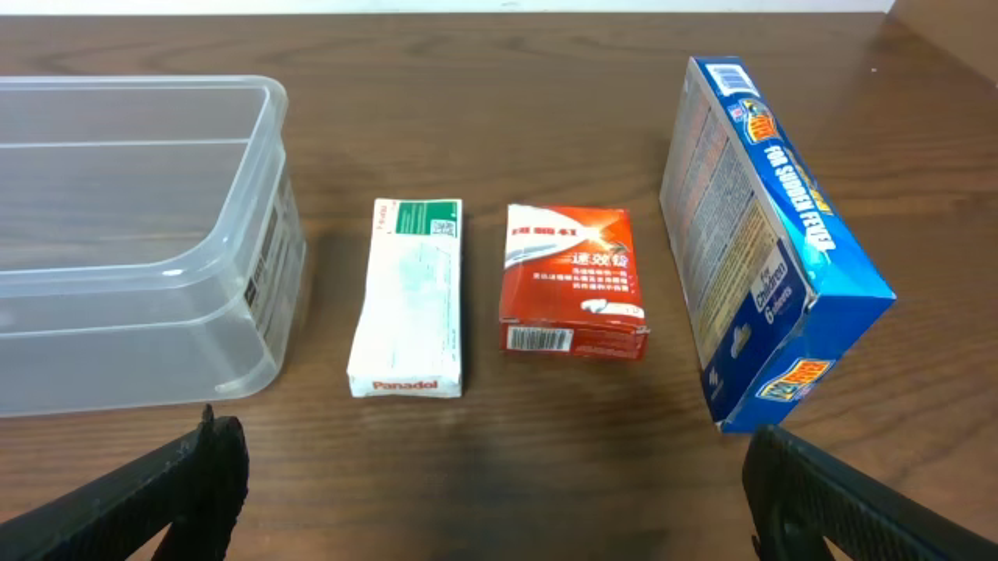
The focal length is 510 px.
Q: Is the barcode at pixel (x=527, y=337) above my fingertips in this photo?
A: yes
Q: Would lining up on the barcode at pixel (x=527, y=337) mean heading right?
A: yes
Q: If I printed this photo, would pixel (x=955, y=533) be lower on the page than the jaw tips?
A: yes
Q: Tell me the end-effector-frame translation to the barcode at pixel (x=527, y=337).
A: 1.5 cm to the right / 5.5 cm down / 13.7 cm forward
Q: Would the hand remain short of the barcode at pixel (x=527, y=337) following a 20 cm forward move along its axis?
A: no
